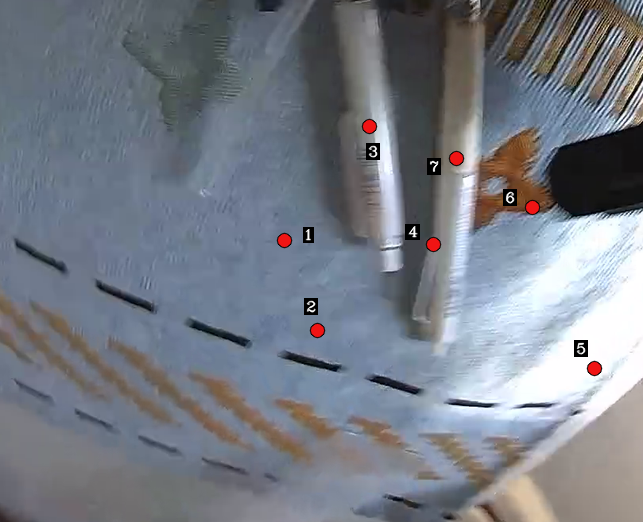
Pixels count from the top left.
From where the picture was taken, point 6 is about 5.9in away.
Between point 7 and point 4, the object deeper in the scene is point 4.
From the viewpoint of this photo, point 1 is 6.3in away.
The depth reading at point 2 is 7.4in.
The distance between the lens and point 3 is 5.1in.
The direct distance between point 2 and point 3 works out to 3.5in.
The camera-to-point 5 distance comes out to 8.3in.
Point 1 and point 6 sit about 3.2in from each other.
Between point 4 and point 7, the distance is 1.3in.
